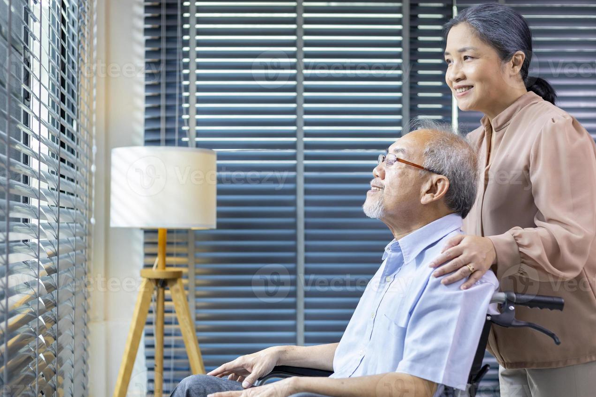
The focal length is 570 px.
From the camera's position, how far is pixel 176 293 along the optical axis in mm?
2690

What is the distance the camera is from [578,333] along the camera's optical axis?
158 centimetres

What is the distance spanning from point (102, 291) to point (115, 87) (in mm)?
1135

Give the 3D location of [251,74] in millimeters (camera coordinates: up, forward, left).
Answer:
(697, 3160, 259)

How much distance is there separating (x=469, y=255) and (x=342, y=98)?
1.88 m

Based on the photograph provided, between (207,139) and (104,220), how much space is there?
727 mm

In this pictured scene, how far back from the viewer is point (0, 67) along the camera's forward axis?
1524 millimetres

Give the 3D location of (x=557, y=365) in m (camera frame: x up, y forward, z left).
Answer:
(-0.47, 1.60, -0.74)

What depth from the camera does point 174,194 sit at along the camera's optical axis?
2.51 metres

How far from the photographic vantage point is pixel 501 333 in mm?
1711

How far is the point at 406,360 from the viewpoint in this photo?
146 centimetres

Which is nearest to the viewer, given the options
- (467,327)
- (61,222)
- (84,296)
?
(467,327)

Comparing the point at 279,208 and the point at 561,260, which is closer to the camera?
the point at 561,260

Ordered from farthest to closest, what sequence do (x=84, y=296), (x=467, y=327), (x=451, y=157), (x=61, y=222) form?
(x=84, y=296) > (x=61, y=222) > (x=451, y=157) > (x=467, y=327)

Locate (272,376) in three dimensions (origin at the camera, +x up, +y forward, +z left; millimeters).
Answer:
(-554, 1765, 78)

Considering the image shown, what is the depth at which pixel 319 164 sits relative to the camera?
318cm

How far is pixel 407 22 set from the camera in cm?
317

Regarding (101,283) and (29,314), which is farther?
(101,283)

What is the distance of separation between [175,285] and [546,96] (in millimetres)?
1798

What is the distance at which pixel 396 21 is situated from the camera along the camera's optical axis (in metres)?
3.19

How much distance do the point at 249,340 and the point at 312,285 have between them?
0.45 metres

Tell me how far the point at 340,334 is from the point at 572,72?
201cm

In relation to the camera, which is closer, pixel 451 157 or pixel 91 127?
pixel 451 157
